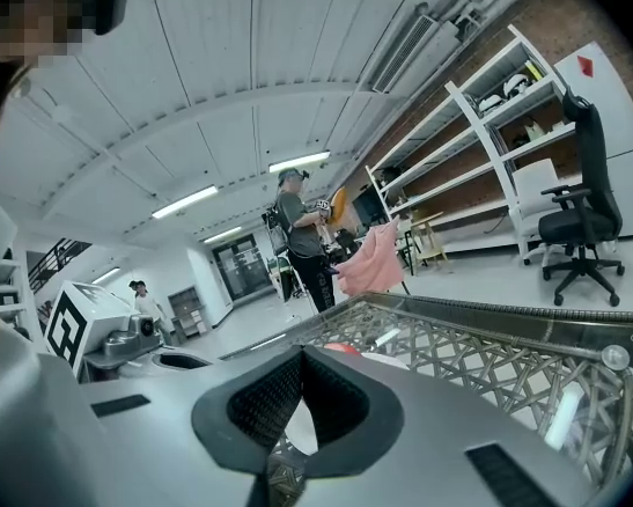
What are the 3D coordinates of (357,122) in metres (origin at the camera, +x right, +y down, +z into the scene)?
(0.857, -2.670, 3.078)

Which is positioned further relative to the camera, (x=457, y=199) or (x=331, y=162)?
(x=331, y=162)

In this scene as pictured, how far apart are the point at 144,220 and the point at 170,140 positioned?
2295 mm

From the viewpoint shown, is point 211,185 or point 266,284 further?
point 266,284

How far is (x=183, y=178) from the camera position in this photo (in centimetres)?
247.5

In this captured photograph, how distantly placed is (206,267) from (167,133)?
435.3 centimetres

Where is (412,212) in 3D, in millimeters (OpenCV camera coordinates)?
(1702, -732, 2881)

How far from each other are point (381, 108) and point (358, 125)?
0.589 metres

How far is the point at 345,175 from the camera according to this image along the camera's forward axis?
16.070 ft

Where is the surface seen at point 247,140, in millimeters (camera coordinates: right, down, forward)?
(-1108, -1874, 2466)

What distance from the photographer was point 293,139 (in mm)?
2967

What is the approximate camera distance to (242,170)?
3203 millimetres

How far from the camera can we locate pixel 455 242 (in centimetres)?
245.7

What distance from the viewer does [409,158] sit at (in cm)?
298.1

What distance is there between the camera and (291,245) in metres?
1.466

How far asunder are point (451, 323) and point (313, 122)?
3.455 meters

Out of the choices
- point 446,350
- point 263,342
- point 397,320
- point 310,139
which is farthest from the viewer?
point 310,139

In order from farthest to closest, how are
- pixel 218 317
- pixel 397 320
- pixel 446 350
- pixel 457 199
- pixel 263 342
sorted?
1. pixel 218 317
2. pixel 457 199
3. pixel 263 342
4. pixel 397 320
5. pixel 446 350

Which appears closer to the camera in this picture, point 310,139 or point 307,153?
point 310,139

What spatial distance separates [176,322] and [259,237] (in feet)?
11.230

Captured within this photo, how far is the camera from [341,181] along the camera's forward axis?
5.149m

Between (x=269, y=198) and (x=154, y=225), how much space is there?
3.136m

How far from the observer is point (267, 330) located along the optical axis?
2.773 metres
